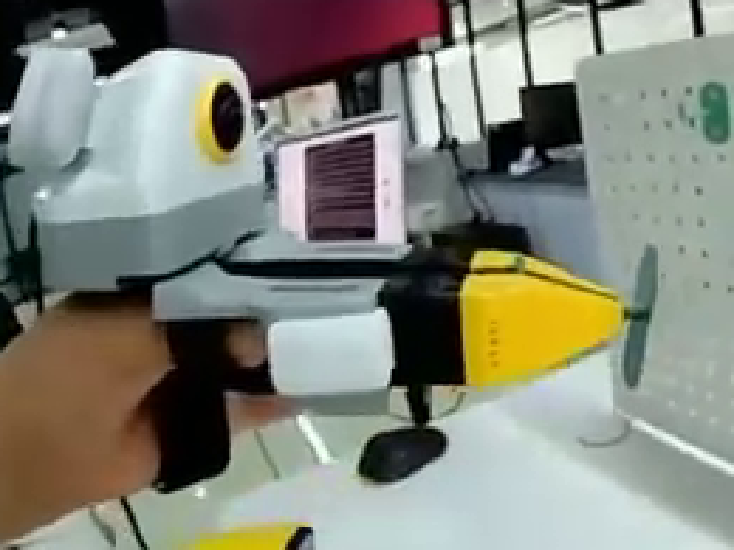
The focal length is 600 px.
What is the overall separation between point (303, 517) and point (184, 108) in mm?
489

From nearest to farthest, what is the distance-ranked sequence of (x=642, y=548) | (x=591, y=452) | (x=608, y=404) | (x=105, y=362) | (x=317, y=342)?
(x=317, y=342) → (x=105, y=362) → (x=642, y=548) → (x=591, y=452) → (x=608, y=404)

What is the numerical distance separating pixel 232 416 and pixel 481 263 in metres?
0.116

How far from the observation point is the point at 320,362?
149 mm

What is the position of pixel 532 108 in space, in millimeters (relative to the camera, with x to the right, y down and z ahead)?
(819, -860, 2896)

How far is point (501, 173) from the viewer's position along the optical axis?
2.927 meters

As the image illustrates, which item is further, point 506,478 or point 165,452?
point 506,478

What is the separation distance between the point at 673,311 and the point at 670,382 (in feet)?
0.244

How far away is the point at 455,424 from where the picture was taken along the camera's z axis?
0.668 metres

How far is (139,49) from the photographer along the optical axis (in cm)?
551.0

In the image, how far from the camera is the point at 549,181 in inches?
98.39

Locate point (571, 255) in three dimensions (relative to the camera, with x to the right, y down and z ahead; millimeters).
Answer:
(846, -82, 2374)

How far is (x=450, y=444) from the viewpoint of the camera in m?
0.629

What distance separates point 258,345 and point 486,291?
0.207ft

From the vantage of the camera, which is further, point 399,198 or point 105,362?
point 399,198

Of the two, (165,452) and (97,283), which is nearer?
(97,283)

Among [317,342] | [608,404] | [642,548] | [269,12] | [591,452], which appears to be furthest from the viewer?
[269,12]

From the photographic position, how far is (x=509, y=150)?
115.60 inches

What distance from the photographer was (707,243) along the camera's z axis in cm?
40.1

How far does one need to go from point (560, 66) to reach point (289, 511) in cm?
490.0

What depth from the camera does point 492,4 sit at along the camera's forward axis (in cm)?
521.6

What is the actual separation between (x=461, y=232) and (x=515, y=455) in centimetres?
224.6

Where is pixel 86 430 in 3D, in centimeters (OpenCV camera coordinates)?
(-9.6, 4.8, 17.6)
